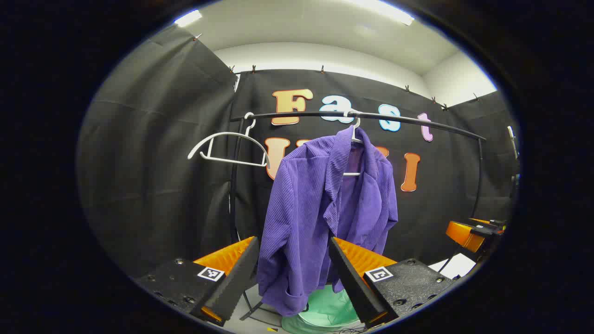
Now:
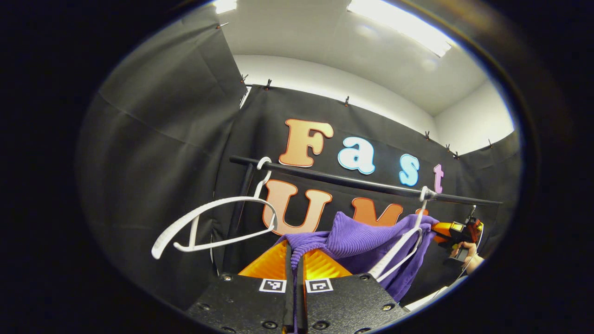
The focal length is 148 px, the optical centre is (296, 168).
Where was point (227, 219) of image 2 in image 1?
[241, 182]
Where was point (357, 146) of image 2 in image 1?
[335, 102]
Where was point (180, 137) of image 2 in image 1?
[194, 120]
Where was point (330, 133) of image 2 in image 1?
[310, 96]
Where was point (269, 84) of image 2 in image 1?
[254, 69]
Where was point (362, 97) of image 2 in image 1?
[340, 64]
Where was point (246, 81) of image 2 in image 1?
[234, 71]
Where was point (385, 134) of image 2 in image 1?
[361, 90]
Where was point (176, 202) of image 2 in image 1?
[198, 167]
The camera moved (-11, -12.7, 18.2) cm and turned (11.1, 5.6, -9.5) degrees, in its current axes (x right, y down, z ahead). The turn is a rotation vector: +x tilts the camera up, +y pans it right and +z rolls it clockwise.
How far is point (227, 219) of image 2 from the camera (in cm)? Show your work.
In image 1: (241, 182)
Lens distortion: too large to triangulate
Depth by eye ≈ 66.0 cm
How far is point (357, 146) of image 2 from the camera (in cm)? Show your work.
In image 1: (335, 102)
Lens distortion: too large to triangulate
Depth by eye ≈ 75.8 cm
